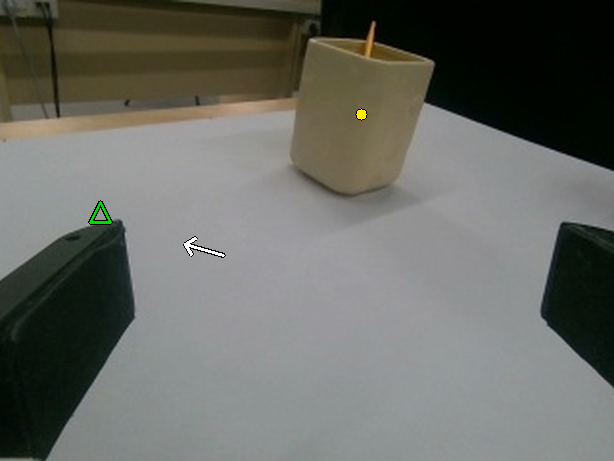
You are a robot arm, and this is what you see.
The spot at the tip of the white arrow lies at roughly 26.2cm from the camera.
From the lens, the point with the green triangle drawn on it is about 27.5cm away.
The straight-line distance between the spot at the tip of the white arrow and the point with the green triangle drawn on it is 6.6cm.
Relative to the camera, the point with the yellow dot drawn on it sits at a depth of 31.2cm.
